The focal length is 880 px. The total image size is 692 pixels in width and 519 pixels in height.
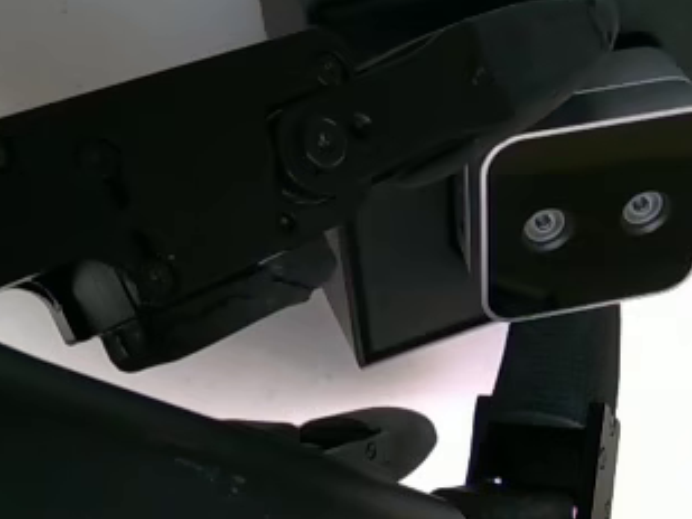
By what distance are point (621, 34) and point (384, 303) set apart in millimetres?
68

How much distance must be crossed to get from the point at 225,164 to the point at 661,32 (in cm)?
10.2

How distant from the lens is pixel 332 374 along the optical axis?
0.839ft

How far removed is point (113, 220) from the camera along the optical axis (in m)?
0.083

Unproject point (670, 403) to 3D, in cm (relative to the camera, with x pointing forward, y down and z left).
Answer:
(34.4, 5.8, -13.0)

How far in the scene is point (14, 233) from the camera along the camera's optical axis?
7.8cm

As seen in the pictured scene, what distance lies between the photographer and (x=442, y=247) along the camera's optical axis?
6.82 inches

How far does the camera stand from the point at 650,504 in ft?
1.335

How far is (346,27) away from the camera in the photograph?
134 mm

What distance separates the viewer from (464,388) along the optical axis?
0.284 m

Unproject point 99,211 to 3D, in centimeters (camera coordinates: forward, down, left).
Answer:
(8.2, -0.4, 2.2)

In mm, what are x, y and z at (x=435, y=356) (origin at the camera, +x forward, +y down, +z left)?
(266, 30, -27)

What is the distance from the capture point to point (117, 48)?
0.168 meters

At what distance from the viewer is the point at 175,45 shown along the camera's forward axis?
17.1cm
